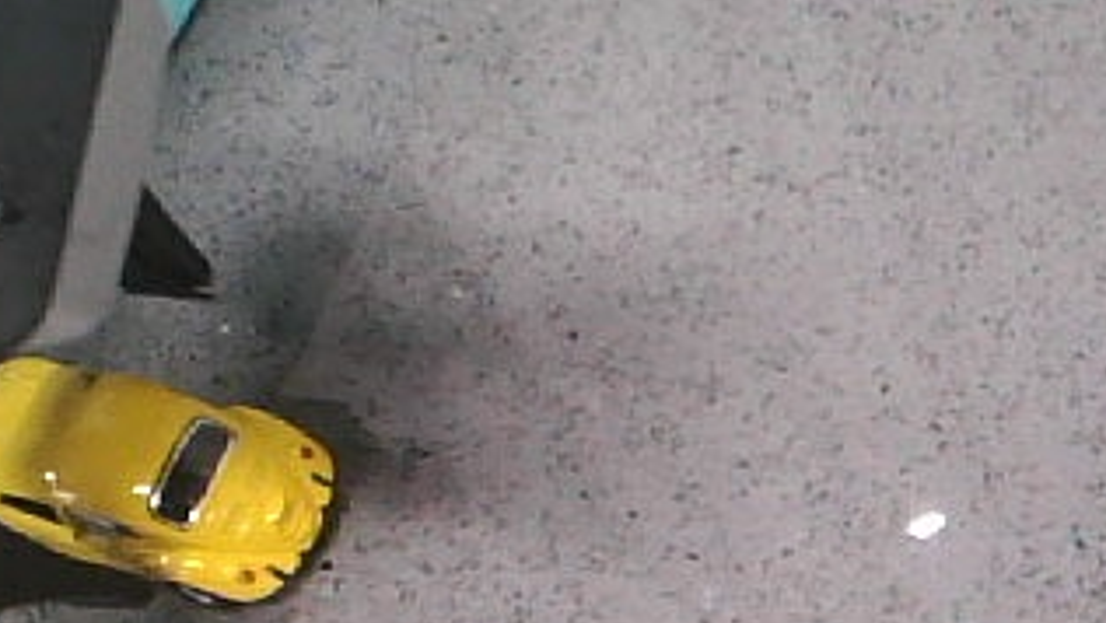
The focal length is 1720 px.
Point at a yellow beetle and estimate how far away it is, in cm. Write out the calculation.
Position in the image: (138, 477)
Endpoints: (104, 564), (160, 387)
Size in pixels = √((160 − 104)² + (564 − 387)²) = 186 px
Actual size ≈ 4.3 cm
Depth = focal length × actual size ÷ size in pixels = 1720 × 4.3 ÷ 186 = 39.8 cm
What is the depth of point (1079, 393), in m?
0.393
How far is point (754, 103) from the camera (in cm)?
45.7
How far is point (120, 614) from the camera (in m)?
0.423
